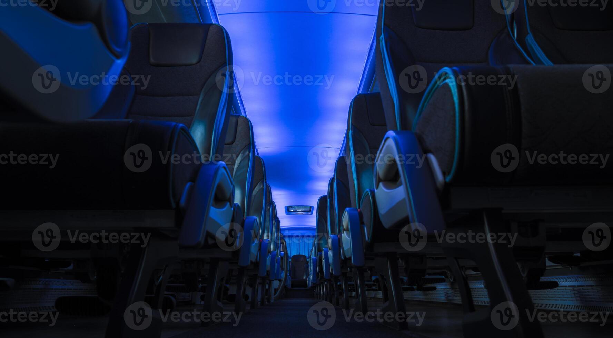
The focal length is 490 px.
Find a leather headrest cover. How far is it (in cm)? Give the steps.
Location: (176, 43)
Opposite edges: (149, 48), (206, 38)
Apparent span = √((206 - 149)² + (48 - 38)²) = 58 px
True span ≈ 27.2 cm
Distance from the camera = focal length × true span / apparent span = 490 × 27.2 / 58 = 229.8 cm
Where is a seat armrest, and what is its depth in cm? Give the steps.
Location: (208, 207)
Opposite edges: (196, 247), (222, 162)
Apparent span = √((222 - 196)² + (247 - 162)²) = 89 px
True span ≈ 25.6 cm
Distance from the camera = focal length × true span / apparent span = 490 × 25.6 / 89 = 140.9 cm
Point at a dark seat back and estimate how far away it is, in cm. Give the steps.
Location: (178, 80)
Opposite edges: (131, 29), (225, 131)
Apparent span = √((225 - 131)² + (131 - 29)²) = 139 px
True span ≈ 62.3 cm
Distance from the camera = focal length × true span / apparent span = 490 × 62.3 / 139 = 219.6 cm
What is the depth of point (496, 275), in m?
1.125
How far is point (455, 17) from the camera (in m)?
1.951
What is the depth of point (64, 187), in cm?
114.1
